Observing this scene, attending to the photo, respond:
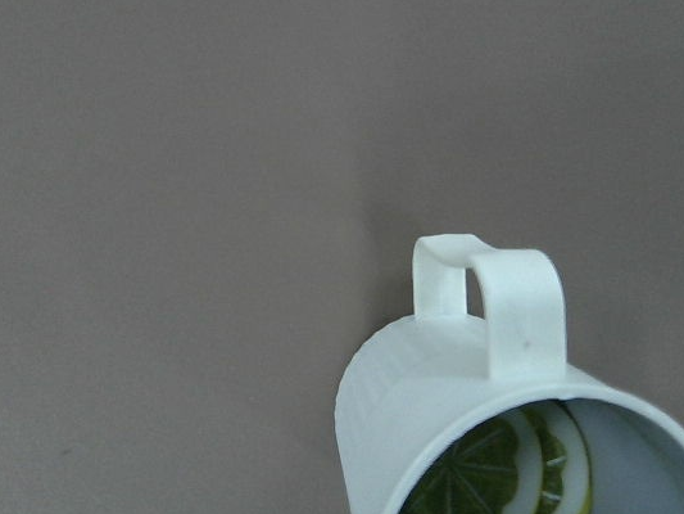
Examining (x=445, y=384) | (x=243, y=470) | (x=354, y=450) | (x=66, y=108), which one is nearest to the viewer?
(x=445, y=384)

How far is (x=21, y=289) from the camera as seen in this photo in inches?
8.08

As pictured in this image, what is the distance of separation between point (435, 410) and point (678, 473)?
6.1 centimetres

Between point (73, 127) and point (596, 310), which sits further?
point (596, 310)

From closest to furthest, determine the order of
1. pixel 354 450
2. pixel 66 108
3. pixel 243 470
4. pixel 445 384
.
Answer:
pixel 445 384, pixel 354 450, pixel 66 108, pixel 243 470

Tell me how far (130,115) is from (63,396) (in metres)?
0.103

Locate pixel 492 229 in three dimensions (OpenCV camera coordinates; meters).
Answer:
(0.055, -0.010, 0.220)

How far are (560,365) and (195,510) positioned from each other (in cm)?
15.1

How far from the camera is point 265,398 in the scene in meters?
0.219

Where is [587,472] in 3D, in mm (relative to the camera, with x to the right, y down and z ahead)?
(73, 64, 182)

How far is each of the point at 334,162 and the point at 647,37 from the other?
0.122m

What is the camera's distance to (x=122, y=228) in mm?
207

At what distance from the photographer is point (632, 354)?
0.758ft

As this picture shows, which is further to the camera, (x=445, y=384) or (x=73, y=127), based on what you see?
(x=73, y=127)

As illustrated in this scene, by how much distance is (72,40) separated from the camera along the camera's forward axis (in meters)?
0.198

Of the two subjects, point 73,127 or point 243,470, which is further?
point 243,470

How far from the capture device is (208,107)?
0.672ft

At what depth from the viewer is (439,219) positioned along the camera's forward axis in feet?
0.714

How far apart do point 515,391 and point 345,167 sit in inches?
4.31

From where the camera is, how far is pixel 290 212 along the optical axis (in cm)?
21.2

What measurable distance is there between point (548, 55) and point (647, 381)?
0.128 metres

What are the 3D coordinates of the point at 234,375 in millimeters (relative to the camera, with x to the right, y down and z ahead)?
(-39, 43, 217)

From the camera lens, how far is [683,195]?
22.6 cm
